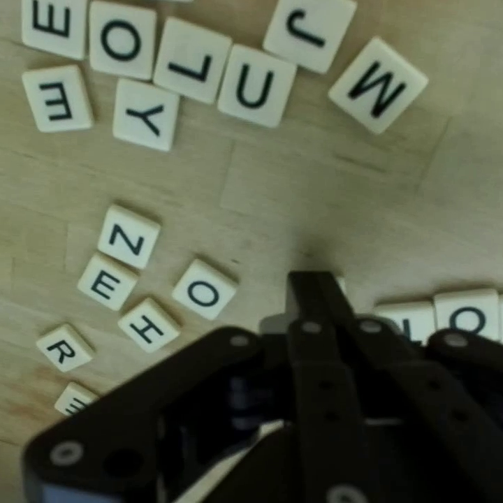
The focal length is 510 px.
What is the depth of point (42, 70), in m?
0.153
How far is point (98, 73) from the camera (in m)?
0.153
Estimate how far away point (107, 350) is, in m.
0.213
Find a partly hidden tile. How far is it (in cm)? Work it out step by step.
Position in the image: (144, 119)
Edge pixels: (115, 108), (176, 122)
Size in the image = √((176 − 115)² + (122 − 108)²) = 63 px
Actual size ≈ 1.9 cm
Distance = focal length × actual size ÷ size in the image = 510 × 1.9 ÷ 63 = 15.4 cm
